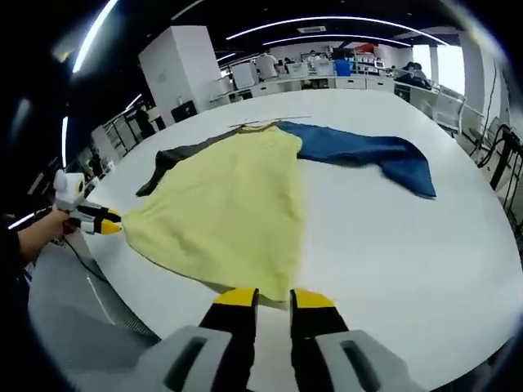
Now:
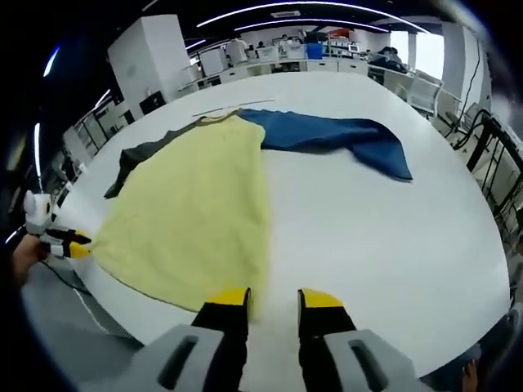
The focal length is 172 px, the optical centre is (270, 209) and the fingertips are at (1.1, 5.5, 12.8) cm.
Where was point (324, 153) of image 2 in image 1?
[354, 167]
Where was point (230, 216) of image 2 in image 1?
[266, 215]
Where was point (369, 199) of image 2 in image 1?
[396, 213]
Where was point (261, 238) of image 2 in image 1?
[296, 237]
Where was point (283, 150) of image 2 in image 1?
[318, 161]
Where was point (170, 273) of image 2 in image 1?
[204, 261]
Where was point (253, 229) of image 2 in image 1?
[288, 229]
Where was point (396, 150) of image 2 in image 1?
[422, 168]
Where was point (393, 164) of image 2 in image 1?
[418, 181]
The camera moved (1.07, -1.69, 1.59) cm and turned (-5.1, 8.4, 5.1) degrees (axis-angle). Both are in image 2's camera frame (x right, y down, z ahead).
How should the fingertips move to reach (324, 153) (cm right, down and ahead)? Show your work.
Match in image 1: (354, 167)
Lens distortion: too large to triangulate
Estimated depth ≈ 23.0 cm
Right of the camera ≈ 7.7 cm
Down from the camera ≈ -7.9 cm
Offset = (right, down, depth) − fingertips = (7.7, -7.9, 23.0) − (1.1, 5.5, 12.8) = (6.6, -13.4, 10.2) cm
Would closing now pinch that exact spot? no
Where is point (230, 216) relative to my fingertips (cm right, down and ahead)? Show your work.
Match in image 1: (266, 215)
Lens distortion: small
Corrected for the turn = (266, 215) rotated by (5.1, -8.4, -5.1) degrees = (240, 201)
Parallax in y = 201 − 216 = -15 px
Pixels from centre = 201 − 209 = -8 px
Depth = (focal length × move down − pixels from centre × move ahead) ÷ parallax = (172 × (-1.69) − (-8) × 1.59) ÷ (-15) = (-290.68 − (-12.72)) ÷ (-15) = -277.96 ÷ (-15) = 18.5 cm
Right of the camera = (x − centre x) × depth ÷ focal length = (230 − 270) × 18.5 ÷ 172 = -4.3 cm
Down from the camera = (y − centre y) × depth ÷ focal length = (216 − 209) × 18.5 ÷ 172 = 0.8 cm
Offset = (right, down, depth) − fingertips = (-4.3, 0.8, 18.5) − (1.1, 5.5, 12.8) = (-5.4, -4.7, 5.7) cm
Would closing now pinch that exact spot? no
